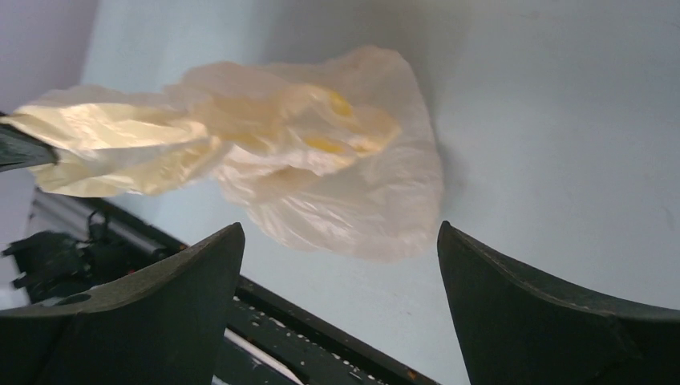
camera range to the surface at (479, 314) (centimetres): 10.4
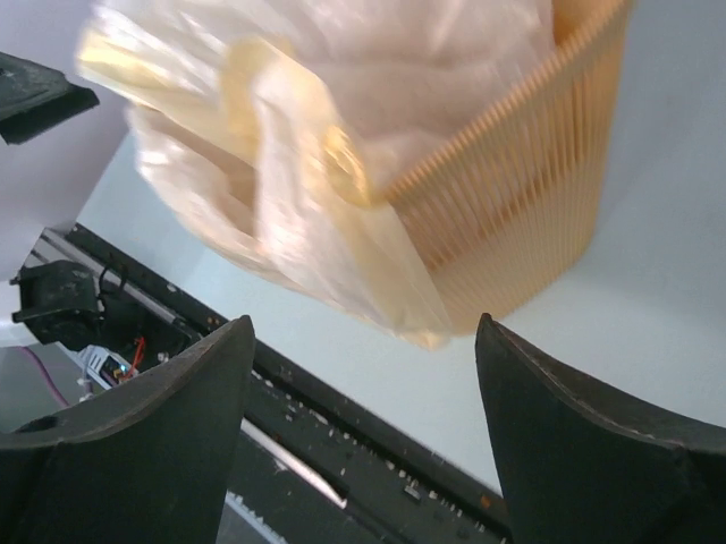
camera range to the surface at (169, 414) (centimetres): 8.5
